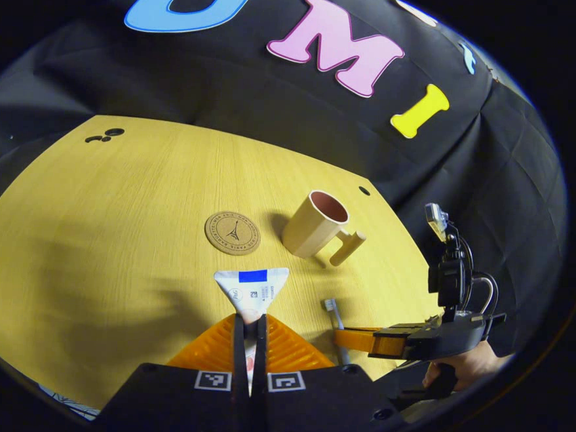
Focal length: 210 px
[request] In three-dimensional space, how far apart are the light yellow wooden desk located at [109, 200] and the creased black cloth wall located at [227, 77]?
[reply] 42.7 centimetres.
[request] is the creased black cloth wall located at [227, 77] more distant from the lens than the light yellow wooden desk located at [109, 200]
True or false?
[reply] True.
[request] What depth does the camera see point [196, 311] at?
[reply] 19.9 centimetres.
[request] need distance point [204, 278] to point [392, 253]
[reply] 48.3 centimetres.
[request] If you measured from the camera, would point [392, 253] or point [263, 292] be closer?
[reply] Point [263, 292].
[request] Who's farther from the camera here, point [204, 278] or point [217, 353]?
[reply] Point [204, 278].
